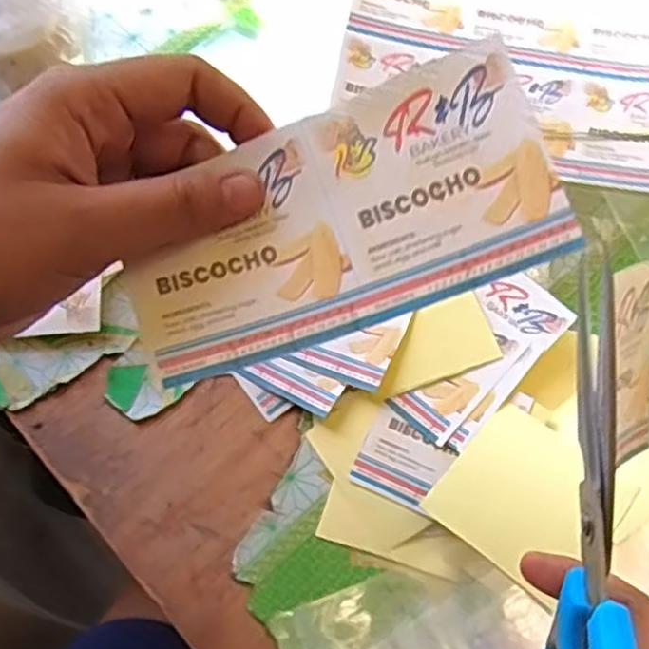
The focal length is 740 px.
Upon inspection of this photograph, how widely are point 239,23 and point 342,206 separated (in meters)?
0.315

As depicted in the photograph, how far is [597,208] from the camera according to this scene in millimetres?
431

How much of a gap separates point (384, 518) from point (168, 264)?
0.175 metres

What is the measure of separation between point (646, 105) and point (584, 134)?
0.041m

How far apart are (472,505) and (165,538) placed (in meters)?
0.144

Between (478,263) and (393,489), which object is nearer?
(478,263)

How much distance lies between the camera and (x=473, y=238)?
230mm

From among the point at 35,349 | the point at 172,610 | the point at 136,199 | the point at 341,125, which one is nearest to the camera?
the point at 136,199

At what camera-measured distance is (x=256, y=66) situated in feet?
1.599

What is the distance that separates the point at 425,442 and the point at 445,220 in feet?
0.511

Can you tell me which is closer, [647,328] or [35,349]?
[647,328]

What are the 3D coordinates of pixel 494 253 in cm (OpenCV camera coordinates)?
(5.3, -2.2, 22.9)

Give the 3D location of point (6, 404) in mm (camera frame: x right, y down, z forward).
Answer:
(-161, 40, 372)

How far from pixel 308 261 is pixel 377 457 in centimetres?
15.2

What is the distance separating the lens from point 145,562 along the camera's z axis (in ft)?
1.114

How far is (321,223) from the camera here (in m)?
0.241

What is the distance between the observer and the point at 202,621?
1.083ft

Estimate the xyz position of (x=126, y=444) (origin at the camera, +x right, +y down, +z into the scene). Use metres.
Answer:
(-0.098, 0.060, 0.366)

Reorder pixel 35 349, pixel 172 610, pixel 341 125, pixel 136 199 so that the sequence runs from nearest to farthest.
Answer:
pixel 136 199
pixel 341 125
pixel 172 610
pixel 35 349

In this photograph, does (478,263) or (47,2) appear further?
(47,2)

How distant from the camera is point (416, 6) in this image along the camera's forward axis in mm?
435

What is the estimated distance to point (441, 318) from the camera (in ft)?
1.247

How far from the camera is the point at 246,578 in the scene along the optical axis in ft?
1.103
